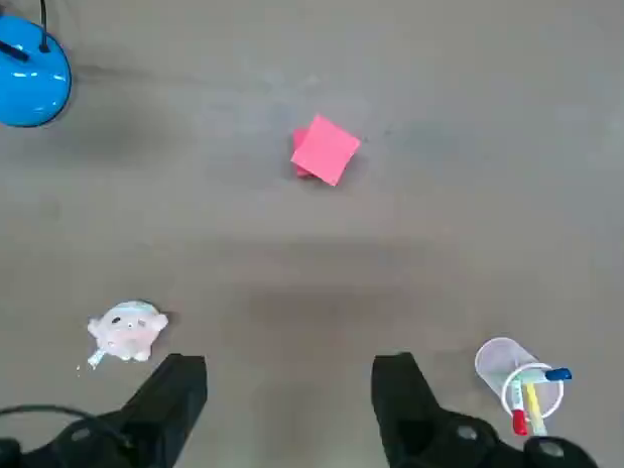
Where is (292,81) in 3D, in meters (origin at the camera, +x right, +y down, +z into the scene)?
(-0.027, -0.216, 0.552)

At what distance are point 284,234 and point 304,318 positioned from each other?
0.137 metres

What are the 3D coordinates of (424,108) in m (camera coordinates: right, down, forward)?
(0.164, -0.183, 0.565)

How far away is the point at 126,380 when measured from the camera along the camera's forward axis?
616 mm

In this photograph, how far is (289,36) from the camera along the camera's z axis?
0.543 meters

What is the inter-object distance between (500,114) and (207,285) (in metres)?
0.508

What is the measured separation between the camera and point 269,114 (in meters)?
0.559

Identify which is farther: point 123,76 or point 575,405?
point 575,405

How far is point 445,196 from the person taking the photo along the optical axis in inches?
23.16

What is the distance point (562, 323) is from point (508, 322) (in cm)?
9.2

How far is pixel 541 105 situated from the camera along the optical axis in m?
0.571

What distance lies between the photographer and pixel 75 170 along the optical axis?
56.1cm

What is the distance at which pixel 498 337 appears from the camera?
2.072ft

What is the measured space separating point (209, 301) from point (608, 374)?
0.680 m

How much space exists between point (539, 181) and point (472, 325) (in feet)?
0.816

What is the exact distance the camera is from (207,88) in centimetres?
55.0

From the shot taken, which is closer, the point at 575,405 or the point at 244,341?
the point at 244,341

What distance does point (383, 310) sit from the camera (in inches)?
24.20

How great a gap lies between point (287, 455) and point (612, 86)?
0.771 meters

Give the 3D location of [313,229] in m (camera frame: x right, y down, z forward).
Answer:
(0.002, -0.007, 0.588)
